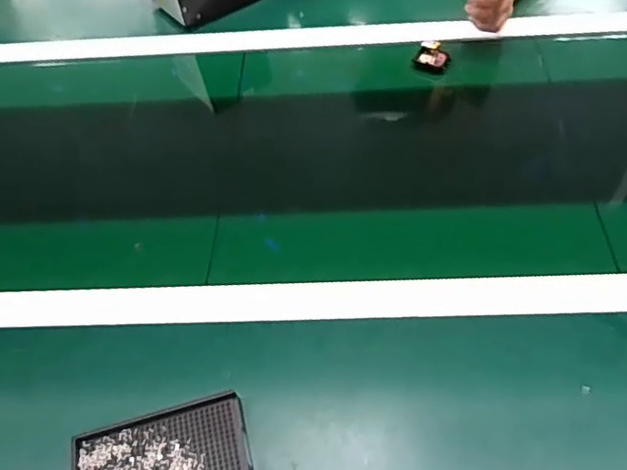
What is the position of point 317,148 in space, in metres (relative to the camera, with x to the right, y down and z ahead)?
(0.010, -0.160, 1.038)

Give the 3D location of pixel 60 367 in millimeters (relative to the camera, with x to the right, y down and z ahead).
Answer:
(-225, 120, 490)

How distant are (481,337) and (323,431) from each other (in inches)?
6.52

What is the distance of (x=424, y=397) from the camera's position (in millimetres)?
453

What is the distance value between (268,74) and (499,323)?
64.1cm

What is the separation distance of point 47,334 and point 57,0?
744 mm

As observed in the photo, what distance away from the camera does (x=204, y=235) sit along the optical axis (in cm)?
58.6

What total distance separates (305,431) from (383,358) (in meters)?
0.092

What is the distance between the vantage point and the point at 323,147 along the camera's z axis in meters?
1.037

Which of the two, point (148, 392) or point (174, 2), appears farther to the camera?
point (174, 2)

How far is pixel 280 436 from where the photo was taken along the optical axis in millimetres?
445

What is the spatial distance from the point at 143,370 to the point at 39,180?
966mm

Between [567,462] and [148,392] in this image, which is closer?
[567,462]

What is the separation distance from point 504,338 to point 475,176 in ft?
1.033

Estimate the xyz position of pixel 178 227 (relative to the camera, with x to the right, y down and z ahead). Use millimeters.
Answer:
(-144, -6, 589)

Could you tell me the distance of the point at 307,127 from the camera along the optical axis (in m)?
1.058

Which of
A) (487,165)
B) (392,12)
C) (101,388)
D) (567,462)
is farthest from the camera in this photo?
(392,12)

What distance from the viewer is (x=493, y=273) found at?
0.530 m

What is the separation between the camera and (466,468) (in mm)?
418

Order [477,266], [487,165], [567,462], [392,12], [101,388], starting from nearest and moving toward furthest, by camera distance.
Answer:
[567,462] < [101,388] < [477,266] < [487,165] < [392,12]

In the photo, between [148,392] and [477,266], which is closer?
[148,392]

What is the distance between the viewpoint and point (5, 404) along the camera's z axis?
0.477 meters

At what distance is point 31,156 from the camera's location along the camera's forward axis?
4.169 ft
